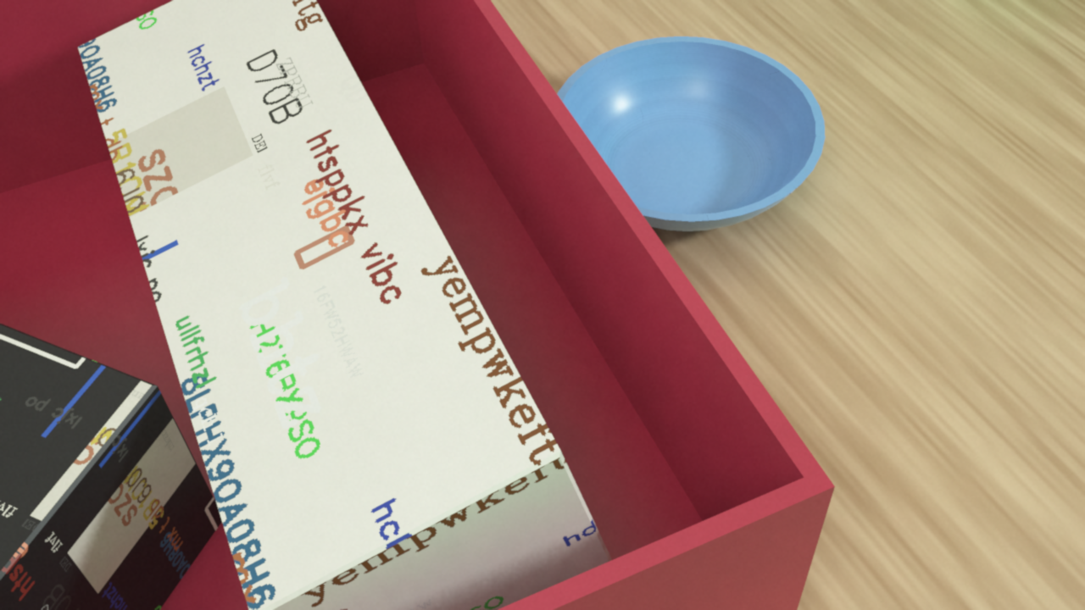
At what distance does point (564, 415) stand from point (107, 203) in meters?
0.18

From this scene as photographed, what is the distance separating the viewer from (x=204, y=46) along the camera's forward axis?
1.104ft

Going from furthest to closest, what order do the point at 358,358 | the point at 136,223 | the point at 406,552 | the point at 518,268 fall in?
1. the point at 518,268
2. the point at 136,223
3. the point at 358,358
4. the point at 406,552

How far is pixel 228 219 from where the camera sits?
0.29 metres

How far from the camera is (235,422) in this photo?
0.849 ft

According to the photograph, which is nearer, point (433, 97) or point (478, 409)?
point (478, 409)

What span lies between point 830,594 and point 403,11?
253mm

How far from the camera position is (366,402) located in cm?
25.4

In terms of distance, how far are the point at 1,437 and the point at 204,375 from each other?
0.155ft

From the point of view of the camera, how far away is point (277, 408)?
0.847 ft

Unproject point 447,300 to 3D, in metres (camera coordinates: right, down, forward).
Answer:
(-0.022, -0.001, 0.264)

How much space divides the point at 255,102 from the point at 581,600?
0.554ft

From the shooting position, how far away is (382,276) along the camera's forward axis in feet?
0.90

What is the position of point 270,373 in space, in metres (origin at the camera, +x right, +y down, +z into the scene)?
(-0.062, 0.016, 0.264)

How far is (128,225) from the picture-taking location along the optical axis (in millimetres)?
395

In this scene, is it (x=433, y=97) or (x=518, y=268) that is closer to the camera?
(x=518, y=268)

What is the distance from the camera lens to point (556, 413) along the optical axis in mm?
340
